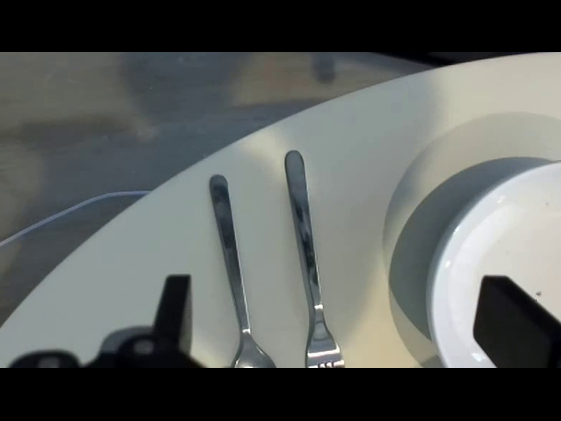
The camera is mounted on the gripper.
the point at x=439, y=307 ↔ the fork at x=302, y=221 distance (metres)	0.109
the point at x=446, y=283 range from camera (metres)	0.364
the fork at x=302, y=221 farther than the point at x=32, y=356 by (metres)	0.285
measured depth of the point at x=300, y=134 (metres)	0.381
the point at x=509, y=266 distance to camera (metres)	0.394
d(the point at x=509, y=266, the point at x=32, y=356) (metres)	0.362
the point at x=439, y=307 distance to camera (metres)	0.357
